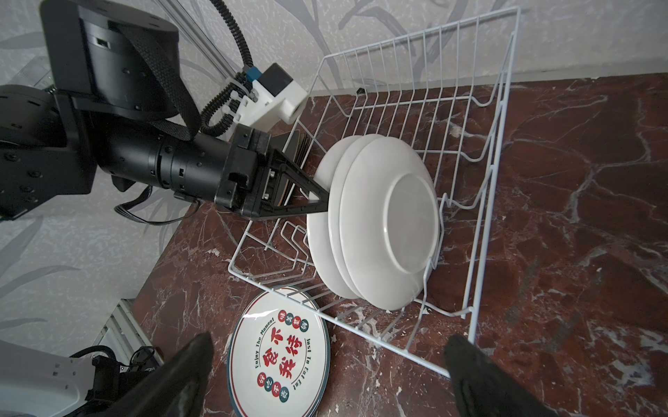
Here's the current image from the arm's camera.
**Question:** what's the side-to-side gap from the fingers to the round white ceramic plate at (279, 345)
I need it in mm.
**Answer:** Probably 74 millimeters left.

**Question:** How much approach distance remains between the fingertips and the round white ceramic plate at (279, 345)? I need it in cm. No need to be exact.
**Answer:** About 20 centimeters.

